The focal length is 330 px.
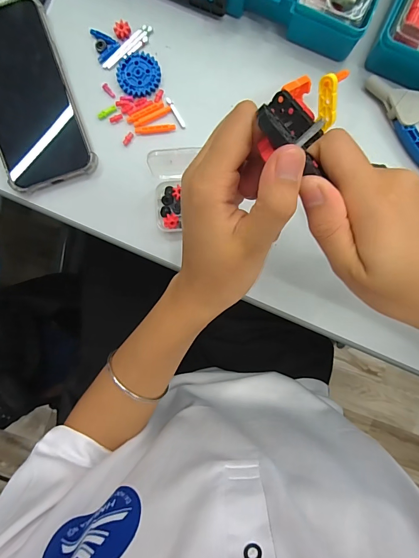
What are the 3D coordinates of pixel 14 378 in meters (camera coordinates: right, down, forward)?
(-0.333, 0.170, 0.561)

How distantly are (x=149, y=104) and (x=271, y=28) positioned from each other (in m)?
0.134

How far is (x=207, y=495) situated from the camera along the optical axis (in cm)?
23.0

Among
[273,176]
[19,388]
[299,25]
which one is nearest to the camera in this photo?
[273,176]

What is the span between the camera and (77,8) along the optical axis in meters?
0.305

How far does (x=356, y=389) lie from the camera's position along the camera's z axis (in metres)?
0.944

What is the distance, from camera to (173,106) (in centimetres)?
30.7

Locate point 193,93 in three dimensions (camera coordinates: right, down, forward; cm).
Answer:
(-1.5, -17.5, 30.8)

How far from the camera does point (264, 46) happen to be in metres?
0.307

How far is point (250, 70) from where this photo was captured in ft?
1.015

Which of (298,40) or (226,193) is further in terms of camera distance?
(298,40)

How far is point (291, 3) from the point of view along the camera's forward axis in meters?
0.272

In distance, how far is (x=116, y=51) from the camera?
1.004 feet

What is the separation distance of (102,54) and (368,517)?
0.424 meters

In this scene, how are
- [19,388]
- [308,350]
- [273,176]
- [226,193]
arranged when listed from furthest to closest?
1. [19,388]
2. [308,350]
3. [226,193]
4. [273,176]

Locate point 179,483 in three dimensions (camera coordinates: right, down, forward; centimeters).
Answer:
(-2.2, 14.9, 23.8)

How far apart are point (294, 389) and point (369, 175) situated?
291mm

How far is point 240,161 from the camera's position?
175mm

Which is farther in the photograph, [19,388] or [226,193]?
[19,388]

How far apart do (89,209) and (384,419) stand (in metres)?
1.006

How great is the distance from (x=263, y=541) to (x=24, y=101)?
394mm

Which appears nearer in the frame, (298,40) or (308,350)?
(298,40)

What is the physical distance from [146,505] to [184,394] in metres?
0.159
